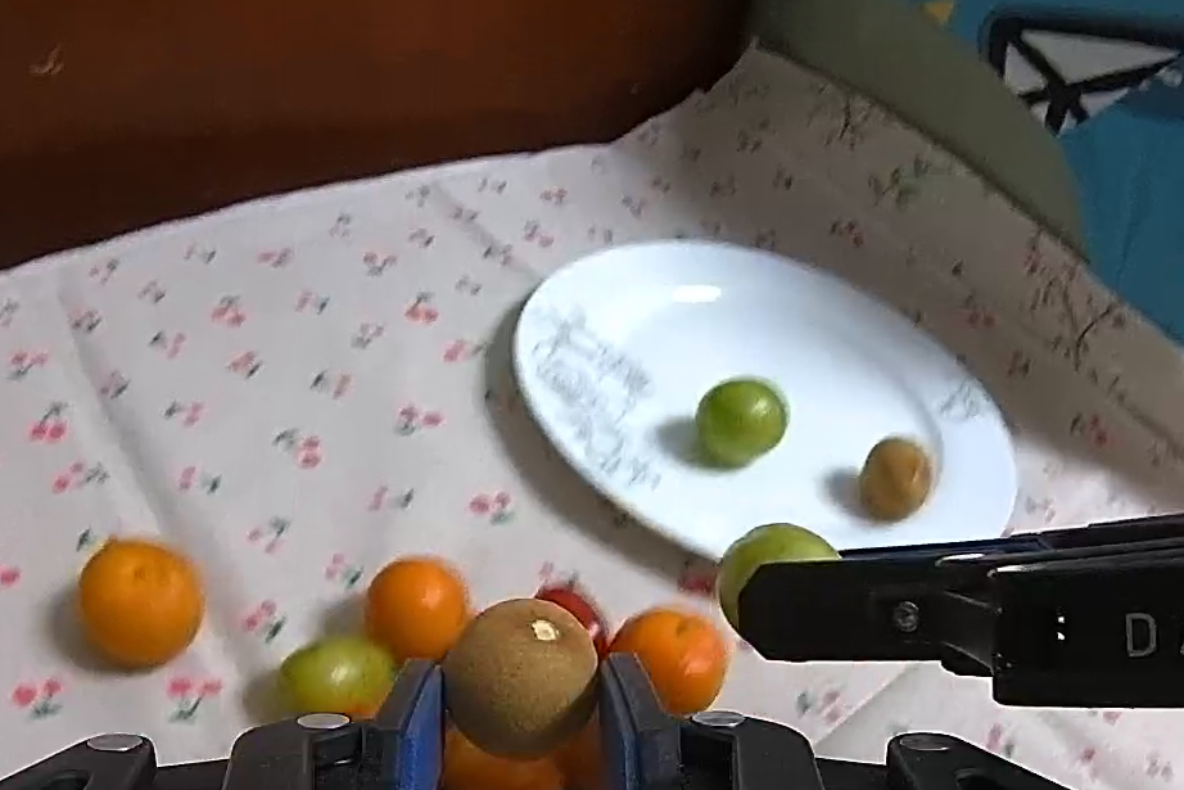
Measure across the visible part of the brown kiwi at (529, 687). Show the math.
Real size: about 2.3 cm
Edges: (468, 625), (574, 732)
Apparent size = sqrt((574 - 468)^2 + (732 - 625)^2) = 151 px
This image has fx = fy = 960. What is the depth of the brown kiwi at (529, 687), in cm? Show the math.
Depth = focal length * real size / apparent size = 960 * 2.3 / 151 = 14.6 cm
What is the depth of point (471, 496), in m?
0.314
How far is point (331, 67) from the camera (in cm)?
43.6
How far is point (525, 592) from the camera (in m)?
0.288
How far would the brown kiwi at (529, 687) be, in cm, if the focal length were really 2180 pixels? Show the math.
Depth = focal length * real size / apparent size = 2180 * 2.3 / 151 = 33.2 cm
